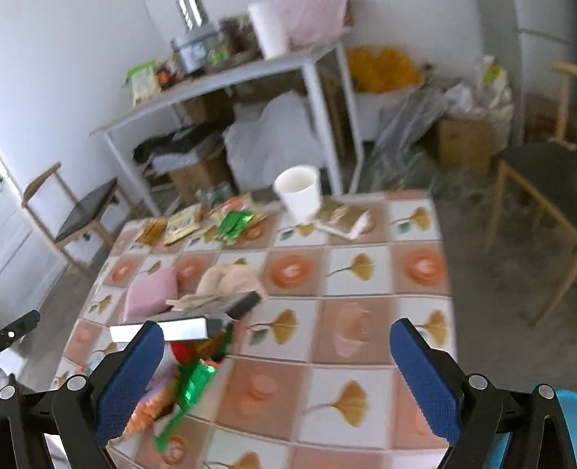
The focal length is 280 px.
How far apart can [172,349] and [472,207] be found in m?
1.189

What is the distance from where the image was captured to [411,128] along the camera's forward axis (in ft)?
3.526

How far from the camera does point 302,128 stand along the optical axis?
4.486 ft

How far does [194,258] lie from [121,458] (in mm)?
368

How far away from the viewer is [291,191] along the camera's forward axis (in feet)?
1.516

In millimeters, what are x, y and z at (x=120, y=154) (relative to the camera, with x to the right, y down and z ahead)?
(-871, -428, 1227)

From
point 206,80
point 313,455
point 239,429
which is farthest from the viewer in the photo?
point 206,80

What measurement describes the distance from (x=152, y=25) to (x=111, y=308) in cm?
250.7

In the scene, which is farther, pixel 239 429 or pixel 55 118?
pixel 55 118

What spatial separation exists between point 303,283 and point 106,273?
469 millimetres

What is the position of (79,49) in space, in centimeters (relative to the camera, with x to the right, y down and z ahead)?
(-145.6, -134.3, 122.1)

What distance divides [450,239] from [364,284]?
0.755 m

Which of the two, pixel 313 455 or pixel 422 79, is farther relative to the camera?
pixel 422 79

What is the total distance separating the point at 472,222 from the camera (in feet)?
3.087

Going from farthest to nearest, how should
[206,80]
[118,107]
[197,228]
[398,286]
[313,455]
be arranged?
[118,107]
[206,80]
[197,228]
[398,286]
[313,455]

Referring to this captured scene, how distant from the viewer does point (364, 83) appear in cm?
133.5

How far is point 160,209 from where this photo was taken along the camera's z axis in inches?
67.49

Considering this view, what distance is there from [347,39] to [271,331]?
1876 mm

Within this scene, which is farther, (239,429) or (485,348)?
(485,348)

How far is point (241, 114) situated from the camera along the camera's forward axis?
4.591 feet

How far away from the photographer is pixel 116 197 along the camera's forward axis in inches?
51.66

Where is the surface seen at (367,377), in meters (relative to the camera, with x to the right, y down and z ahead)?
(0.086, 0.152, 0.262)

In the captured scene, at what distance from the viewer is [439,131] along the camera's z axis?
3.571ft
